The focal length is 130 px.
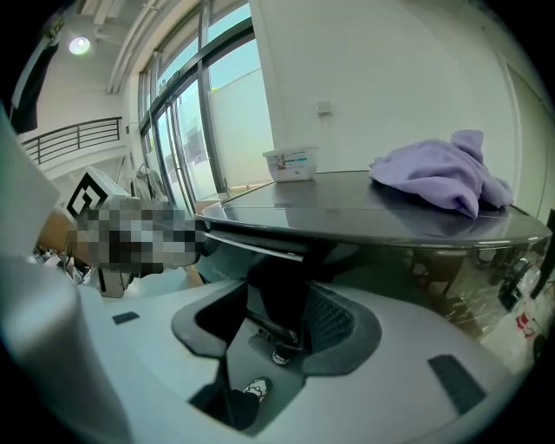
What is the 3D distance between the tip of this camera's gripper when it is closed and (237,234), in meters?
0.052

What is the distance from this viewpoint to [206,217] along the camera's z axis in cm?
15.2

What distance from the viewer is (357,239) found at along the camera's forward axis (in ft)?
0.297

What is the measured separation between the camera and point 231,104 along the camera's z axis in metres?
1.103

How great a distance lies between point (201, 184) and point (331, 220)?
82.49 inches

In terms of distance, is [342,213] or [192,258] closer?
[342,213]

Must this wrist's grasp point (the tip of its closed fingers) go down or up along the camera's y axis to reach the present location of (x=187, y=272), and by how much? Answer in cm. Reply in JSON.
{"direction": "down", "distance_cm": 53.3}

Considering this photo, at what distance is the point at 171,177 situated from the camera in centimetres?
203.1

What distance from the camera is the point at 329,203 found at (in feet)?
0.435

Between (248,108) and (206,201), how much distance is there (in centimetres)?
101.3

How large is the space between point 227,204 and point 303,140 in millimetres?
807

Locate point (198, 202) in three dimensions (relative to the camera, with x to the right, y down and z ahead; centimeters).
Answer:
(-83.4, -15.4, 126.0)

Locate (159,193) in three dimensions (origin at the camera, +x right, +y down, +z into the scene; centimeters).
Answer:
(-238.4, -46.9, 209.9)

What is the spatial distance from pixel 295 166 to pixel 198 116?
6.223ft

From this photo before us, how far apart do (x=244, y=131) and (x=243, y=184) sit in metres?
0.570

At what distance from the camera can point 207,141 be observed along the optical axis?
1369 mm

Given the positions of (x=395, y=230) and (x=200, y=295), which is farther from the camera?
(x=395, y=230)

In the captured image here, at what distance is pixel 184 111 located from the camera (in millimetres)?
1384

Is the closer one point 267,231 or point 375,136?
point 267,231

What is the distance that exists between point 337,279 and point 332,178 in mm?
246

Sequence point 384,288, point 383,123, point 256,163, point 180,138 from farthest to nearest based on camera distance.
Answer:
point 180,138, point 256,163, point 383,123, point 384,288

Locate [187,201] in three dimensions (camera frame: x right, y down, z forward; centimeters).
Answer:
(-156.2, -27.0, 202.8)

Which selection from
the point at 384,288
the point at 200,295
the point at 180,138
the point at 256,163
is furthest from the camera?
the point at 180,138

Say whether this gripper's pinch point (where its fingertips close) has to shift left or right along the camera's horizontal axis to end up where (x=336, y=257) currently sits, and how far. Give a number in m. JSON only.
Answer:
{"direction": "right", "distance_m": 0.053}

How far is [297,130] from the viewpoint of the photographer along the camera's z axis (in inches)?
30.39

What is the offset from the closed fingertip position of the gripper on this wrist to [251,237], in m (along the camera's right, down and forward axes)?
(-0.016, -0.034, 0.012)

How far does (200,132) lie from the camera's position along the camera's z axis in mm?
1402
